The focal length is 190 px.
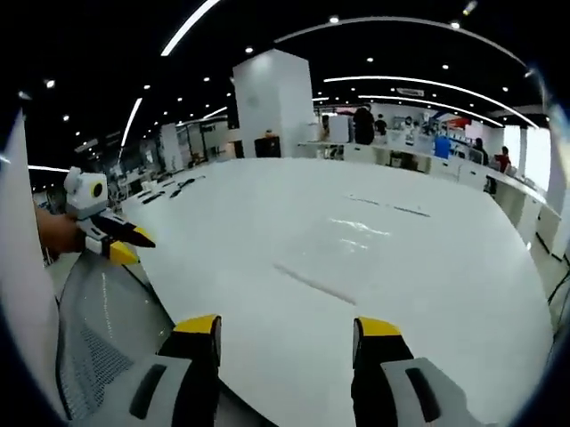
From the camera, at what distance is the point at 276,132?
2.743 m

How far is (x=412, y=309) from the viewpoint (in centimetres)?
21.1

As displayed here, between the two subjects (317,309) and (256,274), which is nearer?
(317,309)

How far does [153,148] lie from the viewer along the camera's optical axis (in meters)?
4.554

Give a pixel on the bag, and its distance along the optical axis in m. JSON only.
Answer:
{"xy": [343, 251], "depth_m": 0.354}

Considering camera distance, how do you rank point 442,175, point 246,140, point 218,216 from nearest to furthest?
point 218,216 < point 442,175 < point 246,140

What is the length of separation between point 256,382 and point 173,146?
6738 mm

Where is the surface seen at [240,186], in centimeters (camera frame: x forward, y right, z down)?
(82.7, -20.5, -19.1)

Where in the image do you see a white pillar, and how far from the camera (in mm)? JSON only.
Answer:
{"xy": [272, 103], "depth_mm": 2542}

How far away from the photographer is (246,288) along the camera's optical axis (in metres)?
0.295

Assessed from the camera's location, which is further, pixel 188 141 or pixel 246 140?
pixel 188 141

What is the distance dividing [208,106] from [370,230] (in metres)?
6.767

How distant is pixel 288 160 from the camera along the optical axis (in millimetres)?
1279

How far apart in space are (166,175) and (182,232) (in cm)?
588.2

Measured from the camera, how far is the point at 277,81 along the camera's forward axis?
89.91 inches

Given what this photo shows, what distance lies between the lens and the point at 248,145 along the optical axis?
3.221 meters

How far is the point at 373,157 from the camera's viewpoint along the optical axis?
219.6 centimetres

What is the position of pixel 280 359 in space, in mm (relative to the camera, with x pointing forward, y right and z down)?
(185, -7, 157)

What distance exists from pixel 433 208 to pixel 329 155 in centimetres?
282.8
